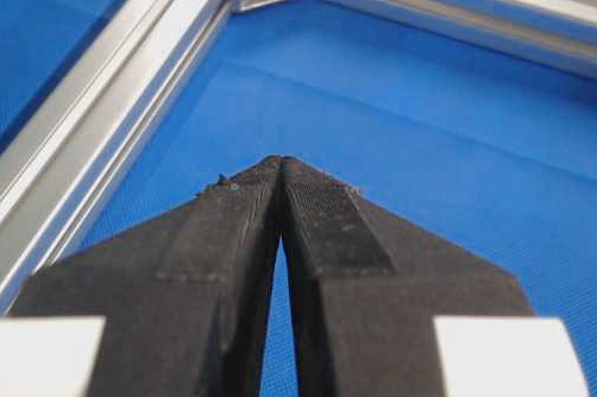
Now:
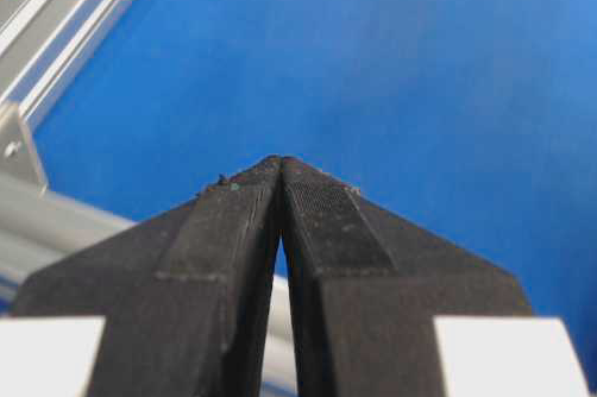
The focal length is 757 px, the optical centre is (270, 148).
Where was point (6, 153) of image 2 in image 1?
out of view
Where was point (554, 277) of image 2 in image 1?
out of view
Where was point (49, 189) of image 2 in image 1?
out of view
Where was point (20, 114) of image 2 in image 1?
out of view
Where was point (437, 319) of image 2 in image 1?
on the gripper
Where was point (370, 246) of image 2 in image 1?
on the gripper
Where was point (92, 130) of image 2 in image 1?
out of view
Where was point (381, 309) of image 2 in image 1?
on the gripper
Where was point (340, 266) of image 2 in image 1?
on the gripper
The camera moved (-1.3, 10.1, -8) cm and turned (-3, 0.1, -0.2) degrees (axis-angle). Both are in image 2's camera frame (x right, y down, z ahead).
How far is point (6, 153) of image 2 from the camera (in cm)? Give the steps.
In image 1: out of view, so can't triangulate
Depth ~ 26.3 cm
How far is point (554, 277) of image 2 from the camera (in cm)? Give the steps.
In image 1: out of view, so can't triangulate
Depth ~ 25.5 cm
